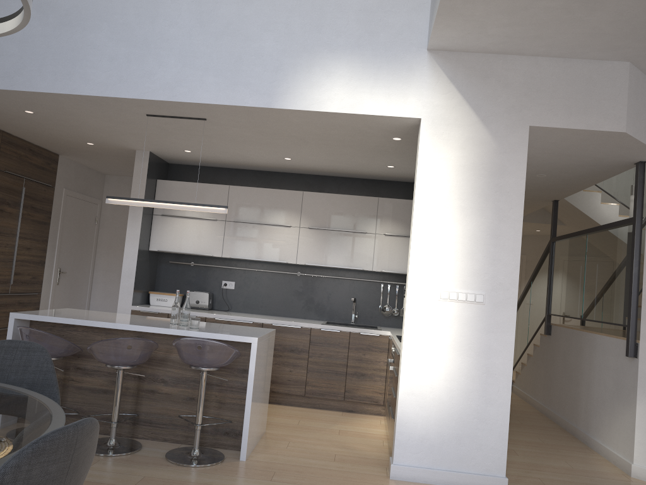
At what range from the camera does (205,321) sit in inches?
228

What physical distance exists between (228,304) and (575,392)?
3.79 meters

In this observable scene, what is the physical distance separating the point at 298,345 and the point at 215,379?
65.3 inches

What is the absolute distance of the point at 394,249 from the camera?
5986 millimetres

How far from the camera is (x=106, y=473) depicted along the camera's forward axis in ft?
11.2

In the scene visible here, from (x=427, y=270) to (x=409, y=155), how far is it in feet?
5.15

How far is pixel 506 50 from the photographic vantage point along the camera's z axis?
153 inches

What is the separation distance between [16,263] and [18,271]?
113mm

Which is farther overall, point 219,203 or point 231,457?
point 219,203

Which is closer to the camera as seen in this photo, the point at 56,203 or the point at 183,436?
the point at 183,436

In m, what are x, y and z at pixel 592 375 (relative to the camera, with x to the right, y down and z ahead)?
(2.53, 1.25, 5.27)

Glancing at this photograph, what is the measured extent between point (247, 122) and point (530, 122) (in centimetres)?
215

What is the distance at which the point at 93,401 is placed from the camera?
4.19 m

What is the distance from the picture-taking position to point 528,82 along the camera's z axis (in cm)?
393

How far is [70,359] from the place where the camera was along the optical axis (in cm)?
423

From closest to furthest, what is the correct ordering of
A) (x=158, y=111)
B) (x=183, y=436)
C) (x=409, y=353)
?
(x=409, y=353), (x=183, y=436), (x=158, y=111)

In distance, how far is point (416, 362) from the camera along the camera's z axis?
3841mm

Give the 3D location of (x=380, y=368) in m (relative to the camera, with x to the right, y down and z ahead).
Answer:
(0.57, 1.27, 5.62)

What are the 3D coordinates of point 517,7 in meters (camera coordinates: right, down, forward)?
(1.15, -1.39, 3.31)

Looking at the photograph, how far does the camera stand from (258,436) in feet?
14.3

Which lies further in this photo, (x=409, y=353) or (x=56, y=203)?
(x=56, y=203)

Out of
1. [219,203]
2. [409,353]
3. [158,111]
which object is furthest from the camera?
[219,203]

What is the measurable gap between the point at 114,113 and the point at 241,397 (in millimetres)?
2520
